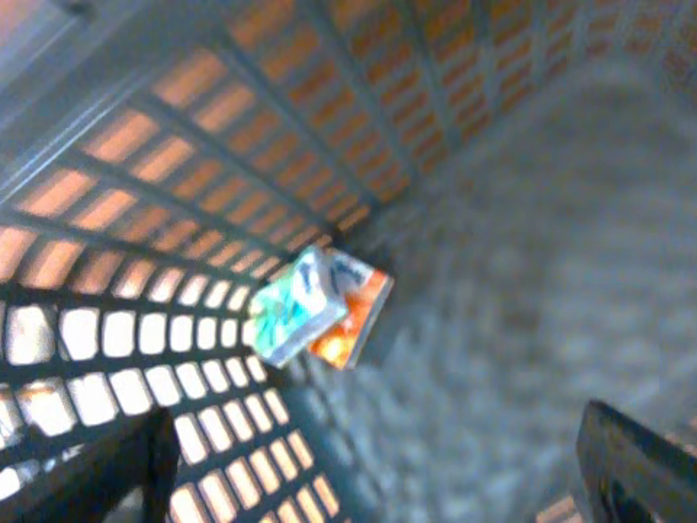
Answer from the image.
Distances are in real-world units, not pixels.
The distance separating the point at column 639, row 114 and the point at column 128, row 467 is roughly 0.368 m.
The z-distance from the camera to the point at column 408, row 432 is 0.339 m.
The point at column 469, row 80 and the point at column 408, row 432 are 0.242 m apart.
